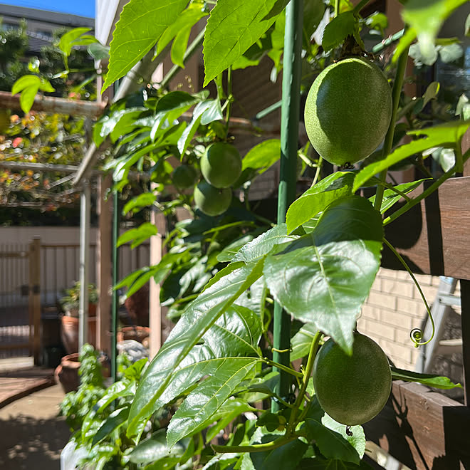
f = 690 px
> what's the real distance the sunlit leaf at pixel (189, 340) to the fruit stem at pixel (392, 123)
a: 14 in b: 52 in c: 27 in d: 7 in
d
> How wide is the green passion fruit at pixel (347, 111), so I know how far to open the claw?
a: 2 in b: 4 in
a
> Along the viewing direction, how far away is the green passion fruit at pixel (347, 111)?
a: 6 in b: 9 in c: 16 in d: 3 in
c
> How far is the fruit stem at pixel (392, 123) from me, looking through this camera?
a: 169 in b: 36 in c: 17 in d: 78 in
c
